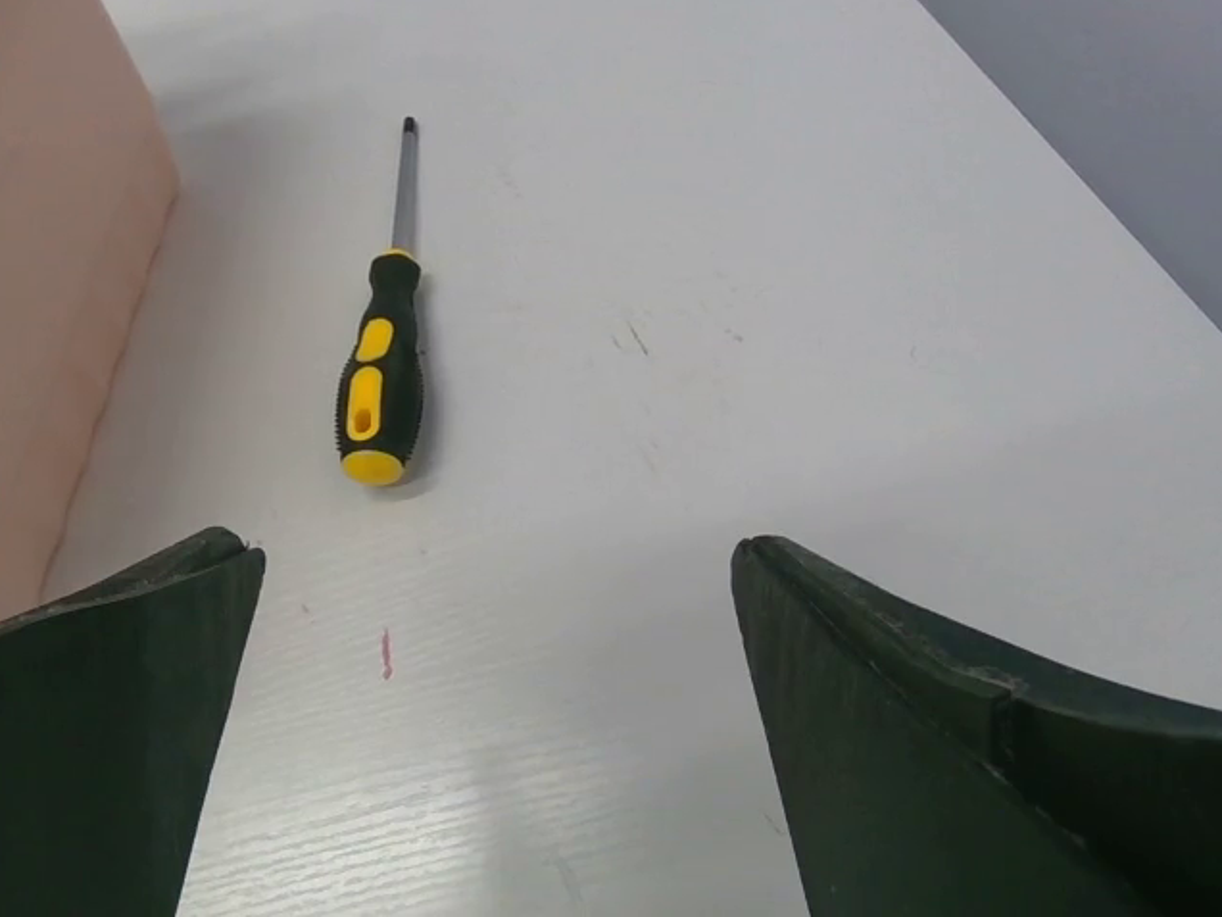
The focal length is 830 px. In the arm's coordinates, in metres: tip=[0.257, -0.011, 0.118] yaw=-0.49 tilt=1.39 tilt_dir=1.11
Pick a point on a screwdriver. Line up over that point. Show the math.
Screwdriver: at (379, 387)
Where the gripper would land: (563, 702)
Gap right in the image ≈ -0.056 m
Gap up in the image ≈ 0.101 m
Image right, in the arm's axes = (cos(yaw), sin(yaw)) = (cos(-0.49), sin(-0.49)) = (0.882, -0.471)
Image up, in the arm's axes = (-sin(yaw), cos(yaw)) = (0.471, 0.882)
Move = gap right × image right + gap up × image up = -0.056 × (0.882, -0.471) + 0.101 × (0.471, 0.882) = (-0.002, 0.115) m
Goal = tip + move = (0.257, -0.011) + (-0.002, 0.115) = (0.255, 0.104) m
Length of the move = √((-0.002)² + 0.115²) = 0.115 m
Lined up before moving (within 0.02 m)? 0.115 ≥ 0.02, so no
